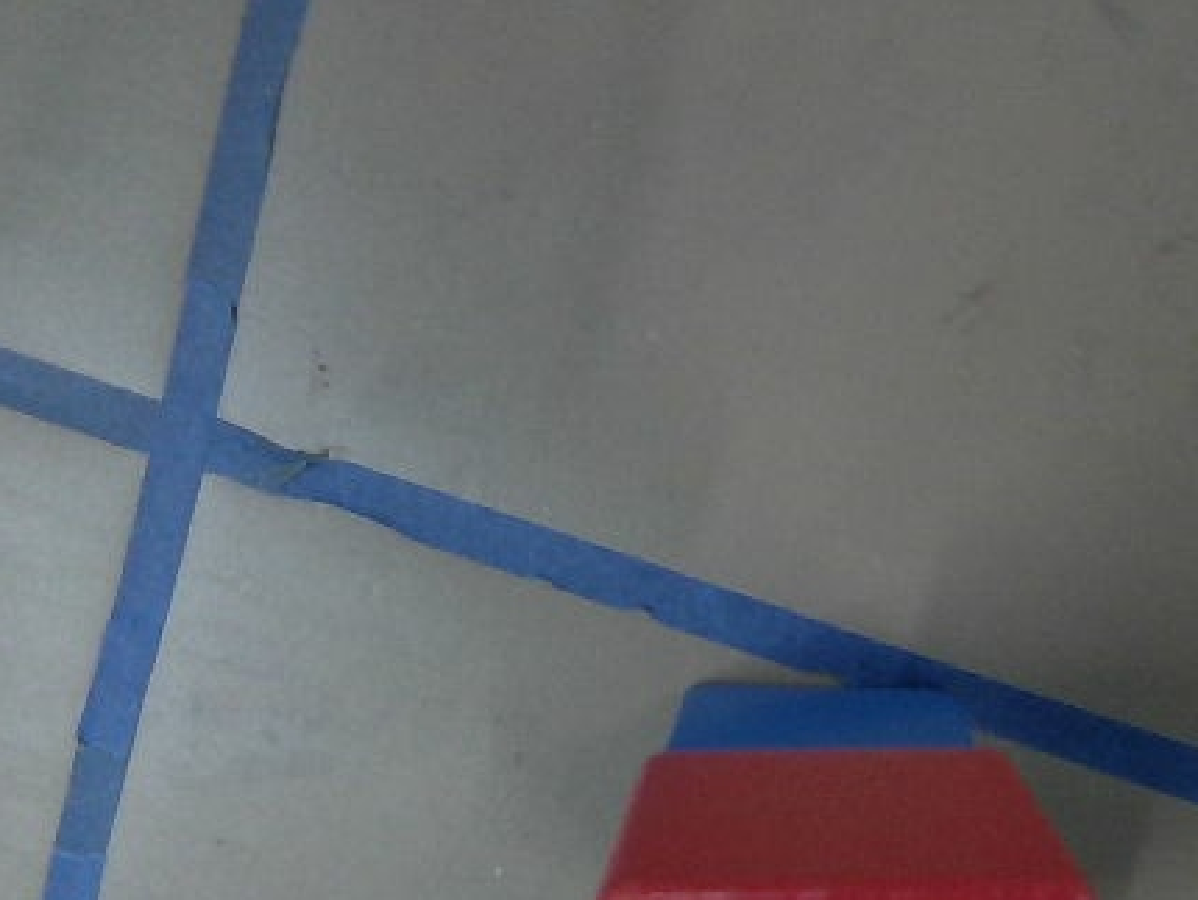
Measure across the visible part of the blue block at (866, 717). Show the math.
Real span ≈ 4.8 cm
Endpoints: (678, 717), (970, 717)
Span in the image = 970 - 678 = 292 px
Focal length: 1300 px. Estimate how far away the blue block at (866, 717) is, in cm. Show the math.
Depth = focal length × real span / span in the image = 1300 × 4.8 / 292 = 21.4 cm
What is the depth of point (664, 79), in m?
0.211
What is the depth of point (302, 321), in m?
0.222
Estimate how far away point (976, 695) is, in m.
0.229
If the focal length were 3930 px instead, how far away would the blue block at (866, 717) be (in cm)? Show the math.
Depth = focal length × real span / span in the image = 3930 × 4.8 / 292 = 64.6 cm
